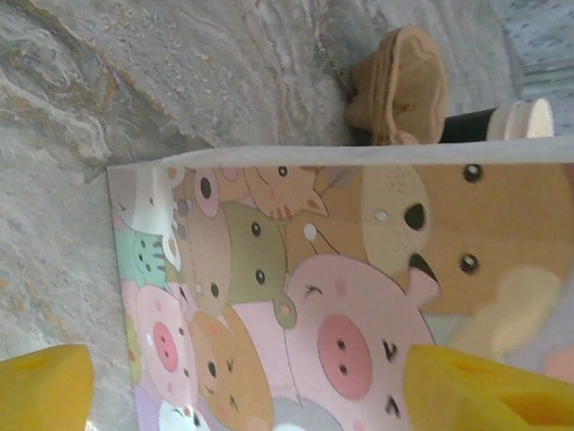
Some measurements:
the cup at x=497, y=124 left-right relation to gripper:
right
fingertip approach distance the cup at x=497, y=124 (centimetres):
32.2
